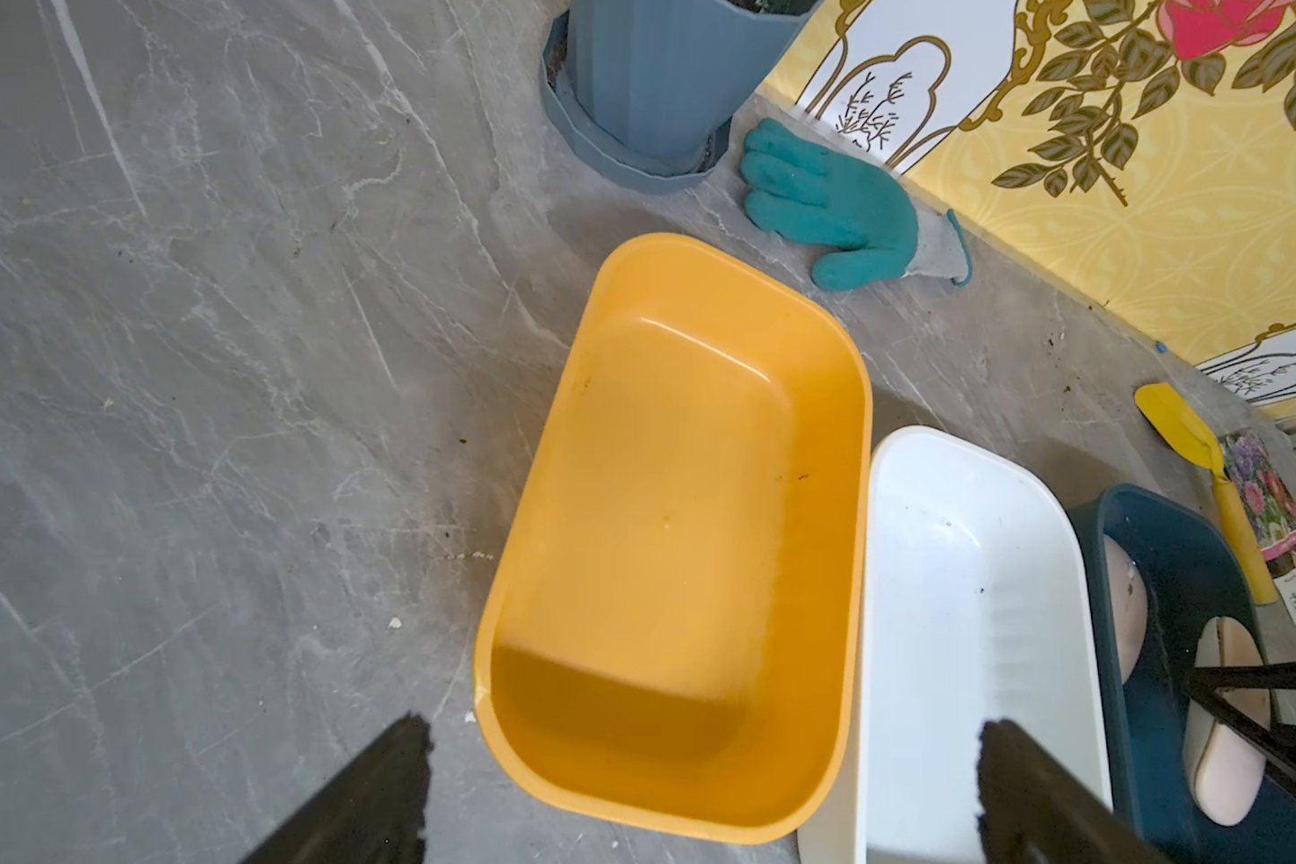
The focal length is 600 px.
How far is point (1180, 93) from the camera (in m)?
0.459
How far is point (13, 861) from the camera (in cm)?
19.3
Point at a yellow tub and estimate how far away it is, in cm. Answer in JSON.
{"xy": [668, 625], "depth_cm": 30.7}
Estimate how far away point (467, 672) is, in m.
0.265
